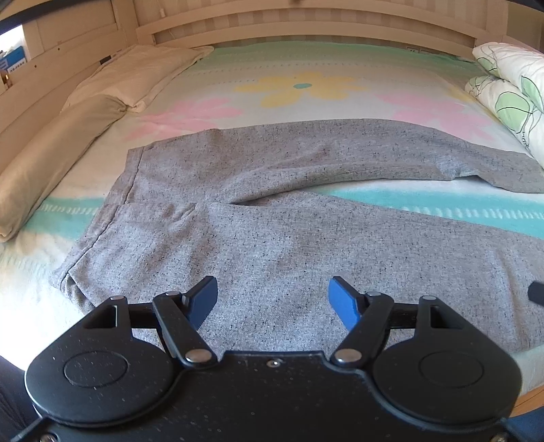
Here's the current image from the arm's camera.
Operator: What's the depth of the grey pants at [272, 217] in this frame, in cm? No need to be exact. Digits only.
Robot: 29
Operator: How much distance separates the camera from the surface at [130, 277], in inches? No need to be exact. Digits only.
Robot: 10
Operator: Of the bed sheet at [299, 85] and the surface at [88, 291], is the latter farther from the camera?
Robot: nope
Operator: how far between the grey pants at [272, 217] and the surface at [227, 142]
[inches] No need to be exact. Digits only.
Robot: 8
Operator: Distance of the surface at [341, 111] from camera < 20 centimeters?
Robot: nope
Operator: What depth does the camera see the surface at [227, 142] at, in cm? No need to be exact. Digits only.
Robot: 41
